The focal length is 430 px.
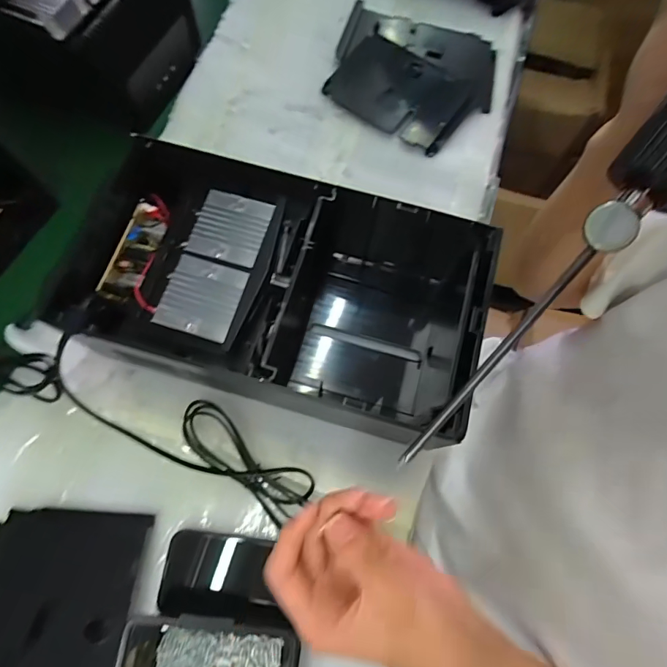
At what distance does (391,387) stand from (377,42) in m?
0.520

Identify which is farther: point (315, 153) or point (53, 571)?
point (315, 153)

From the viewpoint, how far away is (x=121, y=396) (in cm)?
45.4

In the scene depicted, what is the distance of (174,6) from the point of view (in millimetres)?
585

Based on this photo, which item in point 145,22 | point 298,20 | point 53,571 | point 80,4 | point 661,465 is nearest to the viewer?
point 661,465

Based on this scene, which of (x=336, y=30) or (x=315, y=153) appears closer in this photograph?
(x=315, y=153)

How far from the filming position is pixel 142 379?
1.498 ft

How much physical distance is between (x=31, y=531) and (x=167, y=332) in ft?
0.777

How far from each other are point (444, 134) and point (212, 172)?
352 mm

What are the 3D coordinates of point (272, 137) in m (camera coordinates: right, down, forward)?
(-0.083, -0.268, 0.594)

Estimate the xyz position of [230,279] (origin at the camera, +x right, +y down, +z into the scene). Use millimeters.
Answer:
(-91, -48, 385)

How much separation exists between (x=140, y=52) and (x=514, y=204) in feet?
3.061

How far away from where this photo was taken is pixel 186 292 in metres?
0.375

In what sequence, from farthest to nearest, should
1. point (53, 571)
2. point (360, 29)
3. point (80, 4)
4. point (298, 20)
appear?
point (298, 20) > point (360, 29) > point (80, 4) > point (53, 571)

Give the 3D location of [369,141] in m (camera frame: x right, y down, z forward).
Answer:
(0.050, -0.264, 0.598)

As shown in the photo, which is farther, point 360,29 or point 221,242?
point 360,29

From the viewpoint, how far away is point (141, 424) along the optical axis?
17.64 inches

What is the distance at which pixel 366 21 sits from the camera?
0.723m

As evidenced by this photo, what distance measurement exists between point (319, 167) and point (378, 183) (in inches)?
3.16

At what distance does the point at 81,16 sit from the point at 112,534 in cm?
59.0

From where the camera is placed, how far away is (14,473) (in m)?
0.432

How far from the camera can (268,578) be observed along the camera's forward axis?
0.235 m

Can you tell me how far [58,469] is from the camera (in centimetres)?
43.6
